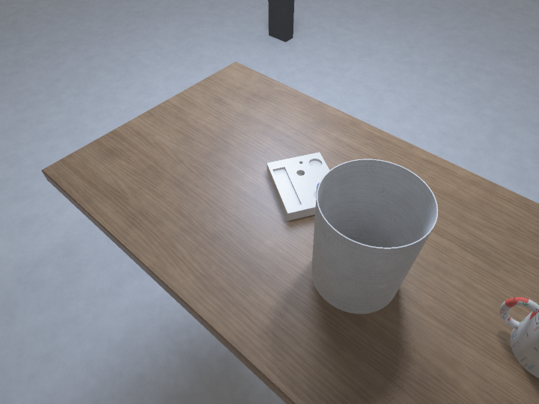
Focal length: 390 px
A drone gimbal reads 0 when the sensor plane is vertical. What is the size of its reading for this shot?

about 49°

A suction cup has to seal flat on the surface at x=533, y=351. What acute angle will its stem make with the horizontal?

about 0°

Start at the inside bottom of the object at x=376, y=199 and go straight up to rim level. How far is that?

about 15.9cm

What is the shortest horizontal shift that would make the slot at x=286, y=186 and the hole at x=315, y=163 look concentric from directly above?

about 7.9cm

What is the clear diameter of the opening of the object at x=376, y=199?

about 13.6cm

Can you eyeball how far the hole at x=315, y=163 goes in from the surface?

about 0.5cm

